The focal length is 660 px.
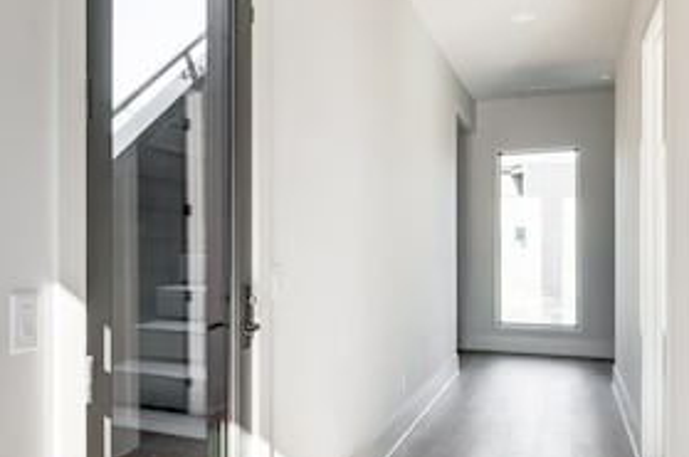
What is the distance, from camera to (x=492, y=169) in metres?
8.17

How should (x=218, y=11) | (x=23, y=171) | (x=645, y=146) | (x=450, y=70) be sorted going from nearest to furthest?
(x=23, y=171) → (x=218, y=11) → (x=645, y=146) → (x=450, y=70)

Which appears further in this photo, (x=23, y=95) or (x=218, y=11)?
(x=218, y=11)

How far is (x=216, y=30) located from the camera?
2.20 meters

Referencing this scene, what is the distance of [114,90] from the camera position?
1.63m

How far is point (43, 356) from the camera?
1.31 m

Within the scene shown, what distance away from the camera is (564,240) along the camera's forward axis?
7963 mm

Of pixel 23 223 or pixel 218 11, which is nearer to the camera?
pixel 23 223

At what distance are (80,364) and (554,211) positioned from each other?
7.29 m

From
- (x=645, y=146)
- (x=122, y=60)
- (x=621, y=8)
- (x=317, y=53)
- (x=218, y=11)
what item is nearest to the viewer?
(x=122, y=60)

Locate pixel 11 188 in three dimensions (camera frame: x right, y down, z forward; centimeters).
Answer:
(-66, -8, 124)

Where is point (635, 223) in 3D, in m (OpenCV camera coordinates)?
(1.99, -0.03, 4.84)

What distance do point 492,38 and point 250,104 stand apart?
3.99 m

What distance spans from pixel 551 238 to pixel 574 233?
0.80 feet

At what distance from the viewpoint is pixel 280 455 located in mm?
2495

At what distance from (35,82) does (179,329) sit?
917 mm

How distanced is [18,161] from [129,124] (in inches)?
19.5

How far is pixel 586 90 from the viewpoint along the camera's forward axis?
25.5ft

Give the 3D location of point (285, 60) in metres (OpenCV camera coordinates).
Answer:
(-0.25, -0.67, 2.61)

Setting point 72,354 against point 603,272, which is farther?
point 603,272

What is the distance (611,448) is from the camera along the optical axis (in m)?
4.37

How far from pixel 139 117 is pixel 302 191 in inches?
42.8

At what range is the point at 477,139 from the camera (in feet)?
27.0
